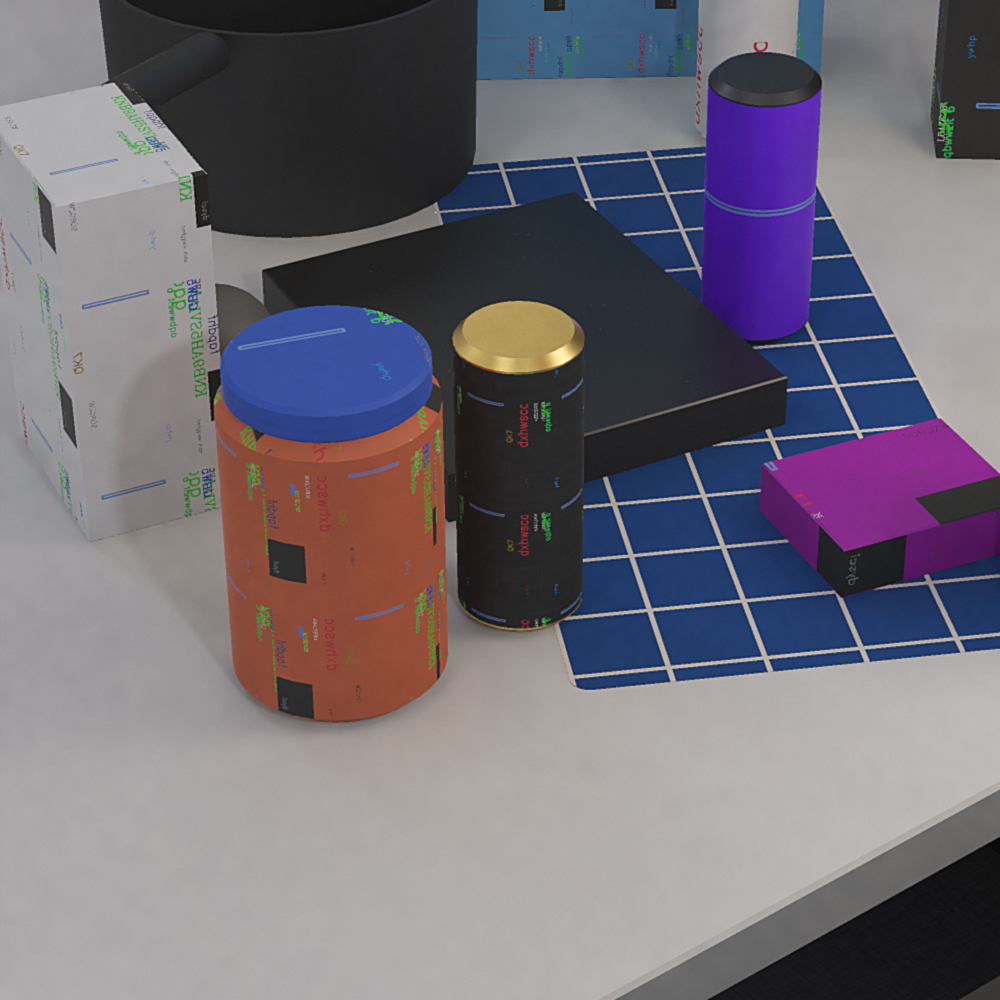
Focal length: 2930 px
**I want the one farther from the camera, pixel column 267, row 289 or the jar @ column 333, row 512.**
pixel column 267, row 289

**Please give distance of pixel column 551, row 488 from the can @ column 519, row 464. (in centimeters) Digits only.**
1.9

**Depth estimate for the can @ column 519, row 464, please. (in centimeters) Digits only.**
117.7

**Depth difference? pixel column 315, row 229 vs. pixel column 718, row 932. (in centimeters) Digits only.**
44.0

